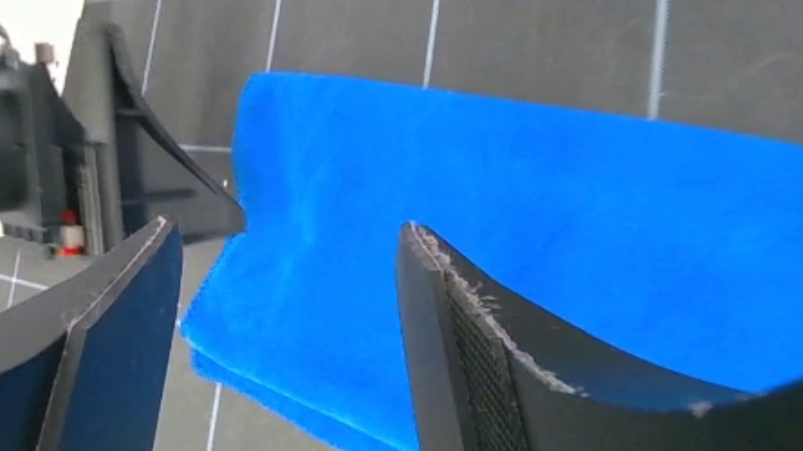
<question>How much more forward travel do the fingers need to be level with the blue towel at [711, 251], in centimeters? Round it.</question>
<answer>7 cm</answer>
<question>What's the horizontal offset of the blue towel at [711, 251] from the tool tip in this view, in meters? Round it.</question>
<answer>0.16 m right</answer>
